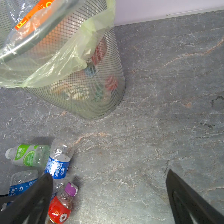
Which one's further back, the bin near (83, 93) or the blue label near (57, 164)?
The blue label.

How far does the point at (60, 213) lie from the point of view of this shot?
29.0 centimeters.

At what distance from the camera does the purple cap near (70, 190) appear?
31.7 centimeters.

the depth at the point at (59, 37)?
13.4 centimeters.

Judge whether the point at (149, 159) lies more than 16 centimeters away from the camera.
Yes.

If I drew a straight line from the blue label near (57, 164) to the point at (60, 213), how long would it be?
9.7 centimeters.

